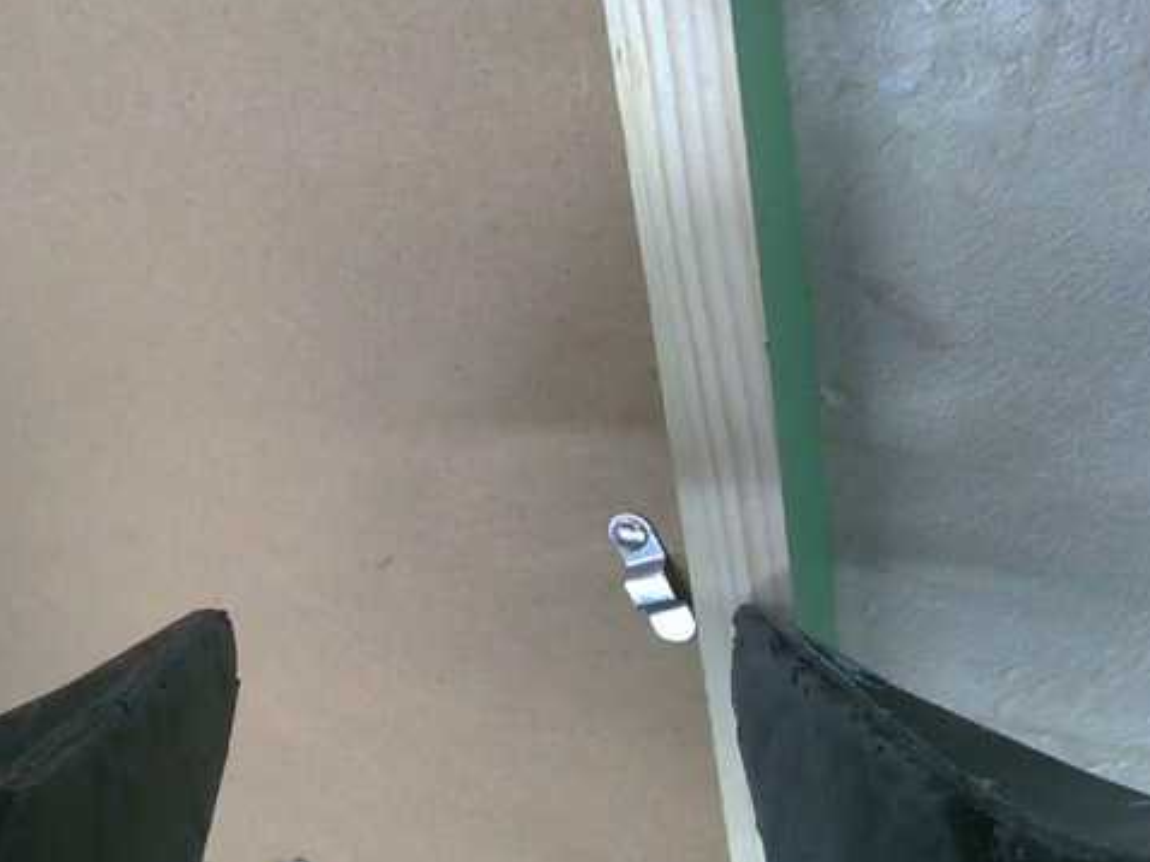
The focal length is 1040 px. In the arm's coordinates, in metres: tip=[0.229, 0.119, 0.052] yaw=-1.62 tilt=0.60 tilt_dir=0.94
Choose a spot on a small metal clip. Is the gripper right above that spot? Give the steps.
Small metal clip: at (655, 583)
Where the gripper would land: (580, 505)
Offset right in the picture: about 0.015 m
Offset up in the picture: about -0.011 m
Picture right, in the arm's axes = (cos(yaw), sin(yaw)) = (cos(-1.62), sin(-1.62)) = (-0.049, -0.999)
Picture up, in the arm's axes = (-sin(yaw), cos(yaw)) = (0.999, -0.049)
Move = offset right * picture right + offset up * picture up = 0.015 * (-0.049, -0.999) + (-0.011) * (0.999, -0.049) = (-0.012, -0.014) m
Goal = tip + move = (0.229, 0.119) + (-0.012, -0.014) = (0.217, 0.105) m
Length of the move = sqrt((-0.012)^2 + (-0.014)^2) = 0.018 m
Lined up (within 0.02 m)? 0.018 < 0.02, so yes
